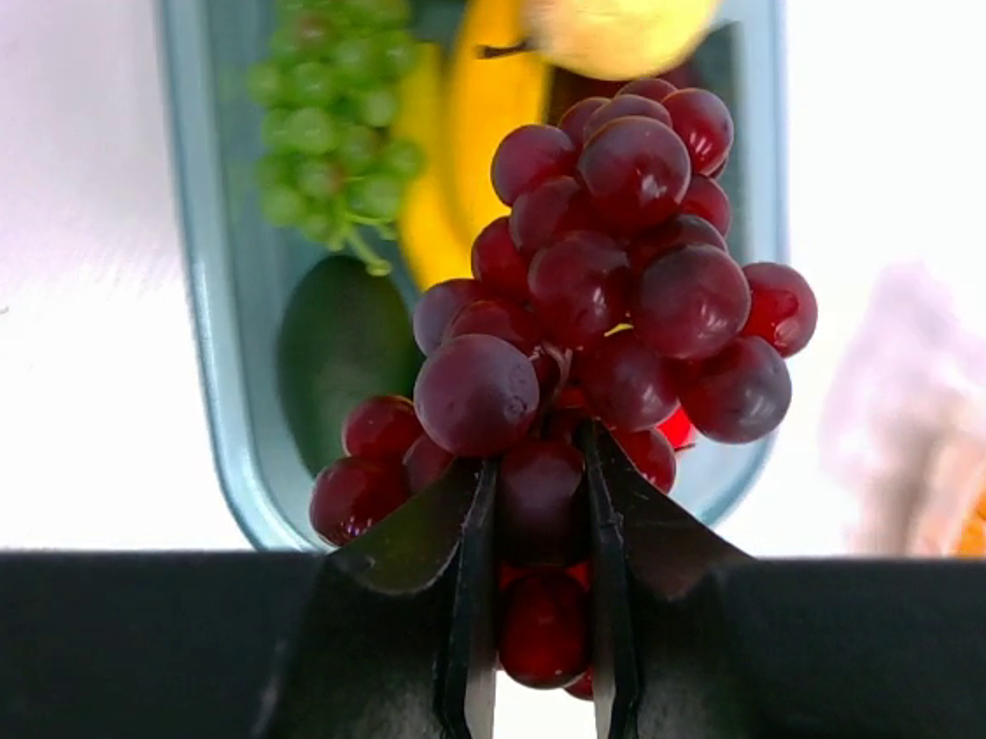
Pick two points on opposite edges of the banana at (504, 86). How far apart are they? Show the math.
True size ≈ 4.1 cm
Endpoints: (450, 81), (548, 91)
Apparent size = √((548 - 450)² + (91 - 81)²) = 99 px
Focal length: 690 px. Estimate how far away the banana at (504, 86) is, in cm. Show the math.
Depth = focal length × true size / apparent size = 690 × 4.1 / 99 = 28.6 cm
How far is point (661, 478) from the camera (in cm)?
14.4
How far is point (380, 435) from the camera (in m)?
0.140
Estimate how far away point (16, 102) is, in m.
0.277
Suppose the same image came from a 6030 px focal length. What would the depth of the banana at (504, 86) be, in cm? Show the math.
Depth = focal length × true size / apparent size = 6030 × 4.1 / 99 = 249.7 cm
